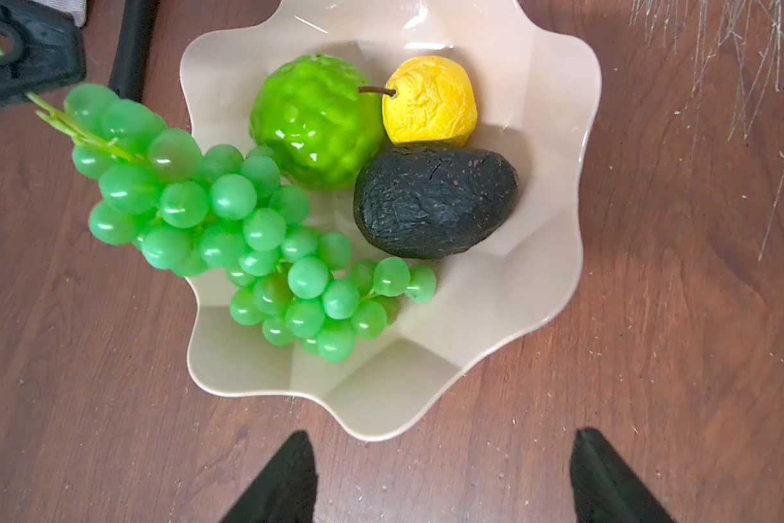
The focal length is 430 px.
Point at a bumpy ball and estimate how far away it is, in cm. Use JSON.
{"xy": [315, 124], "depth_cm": 22.3}
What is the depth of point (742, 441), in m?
0.21
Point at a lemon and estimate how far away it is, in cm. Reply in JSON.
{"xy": [430, 100], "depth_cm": 22.6}
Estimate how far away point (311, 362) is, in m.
0.22
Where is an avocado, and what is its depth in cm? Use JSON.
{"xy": [434, 201], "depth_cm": 20.7}
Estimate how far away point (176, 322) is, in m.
0.30
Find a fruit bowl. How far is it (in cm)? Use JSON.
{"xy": [545, 265], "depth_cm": 19.4}
